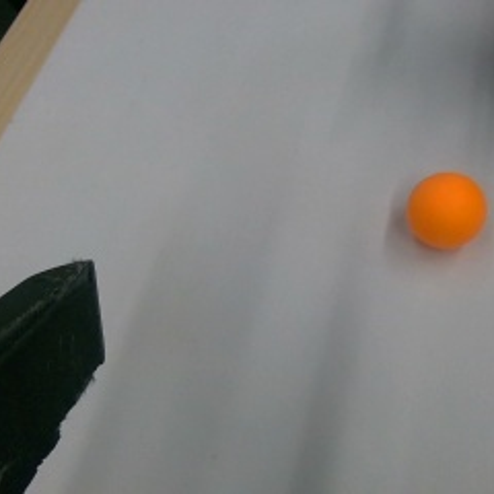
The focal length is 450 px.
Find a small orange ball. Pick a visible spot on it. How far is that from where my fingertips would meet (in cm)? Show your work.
Where the fingertips would meet: pixel (318, 276), depth ≈ 11.4 cm
Small orange ball: pixel (447, 210), depth ≈ 22.1 cm
Ahead = object depth - fingertip depth = 22.1 - 11.4 = 10.7 cm
Right of the fingertips ≈ 7.3 cm
Down from the fingertips ≈ -2.5 cm
Straight-line distance = sqrt(ahead^2 + right^2 + down^2) = sqrt(10.7^2 + 7.3^2 + (-2.5)^2) = 13.2 cm
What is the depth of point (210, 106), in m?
0.330
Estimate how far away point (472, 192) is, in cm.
22.3
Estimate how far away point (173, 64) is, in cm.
35.6
